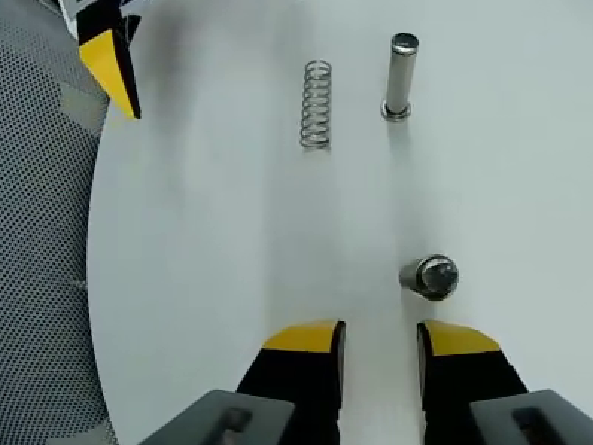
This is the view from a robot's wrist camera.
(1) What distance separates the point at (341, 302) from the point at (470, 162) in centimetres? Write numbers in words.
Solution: Ten centimetres
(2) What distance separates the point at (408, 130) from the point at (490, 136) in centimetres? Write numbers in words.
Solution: Five centimetres
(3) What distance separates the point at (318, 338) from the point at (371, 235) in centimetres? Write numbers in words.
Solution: Seven centimetres
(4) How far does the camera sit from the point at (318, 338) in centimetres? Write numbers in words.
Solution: Ten centimetres
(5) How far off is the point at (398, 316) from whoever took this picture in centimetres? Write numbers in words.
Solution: Fourteen centimetres
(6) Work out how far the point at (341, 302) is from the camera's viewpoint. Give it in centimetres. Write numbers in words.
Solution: Fifteen centimetres
